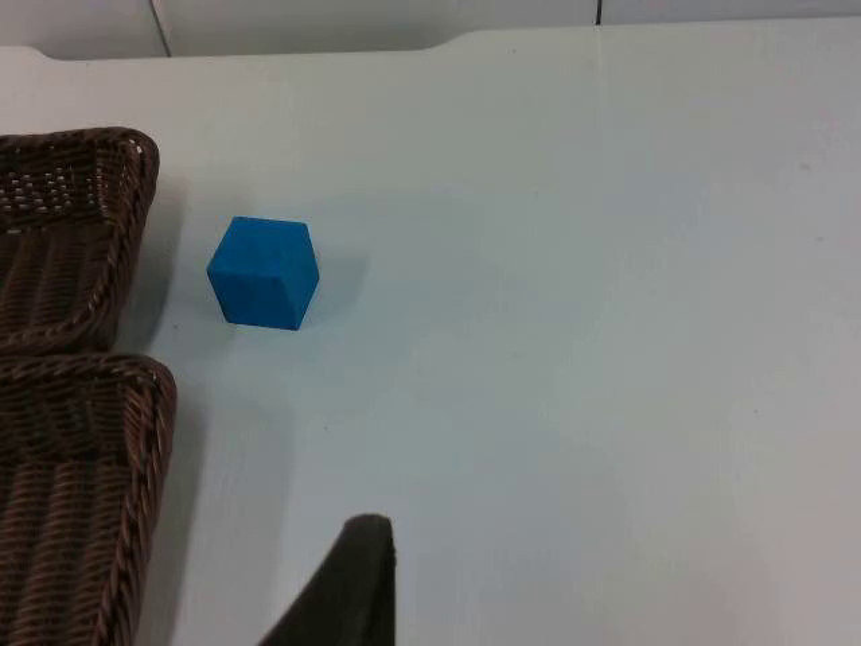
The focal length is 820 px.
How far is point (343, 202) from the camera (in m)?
0.599
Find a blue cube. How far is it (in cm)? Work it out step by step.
Pixel: (264, 272)
Edge pixels: (257, 326), (269, 219)
Apparent size = √((269 − 257)² + (326 − 219)²) = 108 px
Real size ≈ 6.8 cm
Distance from the camera = focal length × real size ÷ apparent size = 820 × 6.8 ÷ 108 = 51.6 cm
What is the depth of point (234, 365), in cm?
50.6
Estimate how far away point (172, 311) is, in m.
0.539
